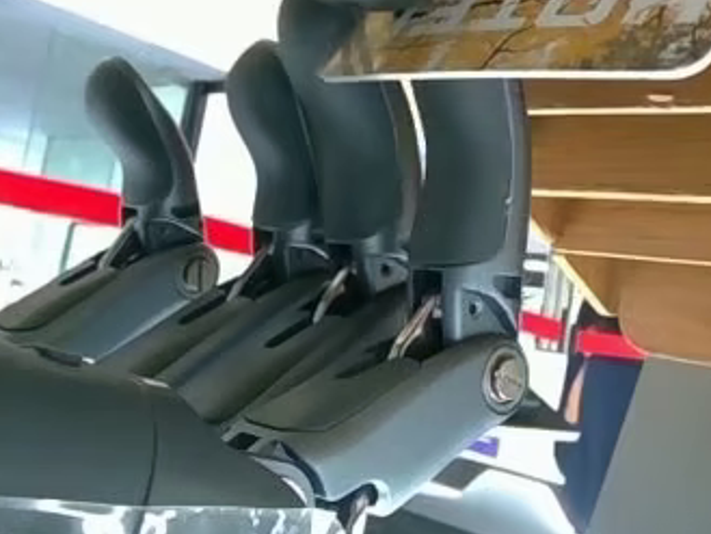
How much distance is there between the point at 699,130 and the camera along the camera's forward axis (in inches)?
6.75

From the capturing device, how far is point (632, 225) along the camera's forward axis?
0.662 feet

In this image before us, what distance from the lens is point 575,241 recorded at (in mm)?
211

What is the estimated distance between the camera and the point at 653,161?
0.18 meters

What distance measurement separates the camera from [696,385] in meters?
0.28

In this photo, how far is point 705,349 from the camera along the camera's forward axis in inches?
8.38
